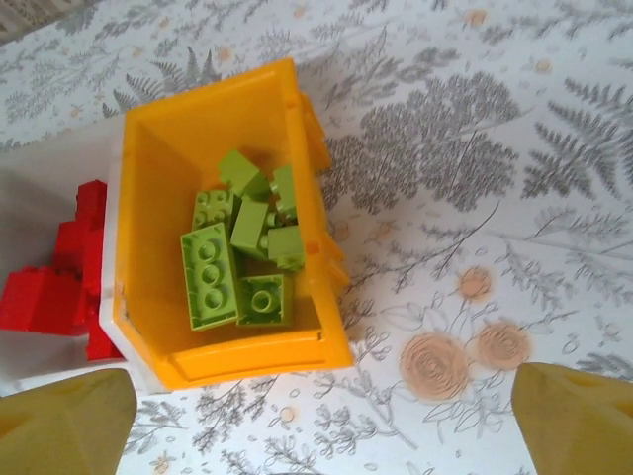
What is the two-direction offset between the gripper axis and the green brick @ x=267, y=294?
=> Aligning the claw with the green brick @ x=267, y=294 in the gripper's own frame takes 33 mm to the left and 65 mm down.
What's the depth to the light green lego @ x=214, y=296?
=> The distance between the lens and the light green lego @ x=214, y=296 is 245 mm.
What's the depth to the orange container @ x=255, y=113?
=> The distance between the lens and the orange container @ x=255, y=113 is 255 mm.
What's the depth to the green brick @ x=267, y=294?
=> The distance between the lens and the green brick @ x=267, y=294 is 246 mm.
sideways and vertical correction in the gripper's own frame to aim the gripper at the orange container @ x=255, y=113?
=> The in-plane displacement from the gripper axis to the orange container @ x=255, y=113 amounts to 42 mm to the left and 38 mm up.
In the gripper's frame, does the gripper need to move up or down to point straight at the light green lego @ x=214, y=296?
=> In the gripper frame, the vertical direction toward the light green lego @ x=214, y=296 is down.
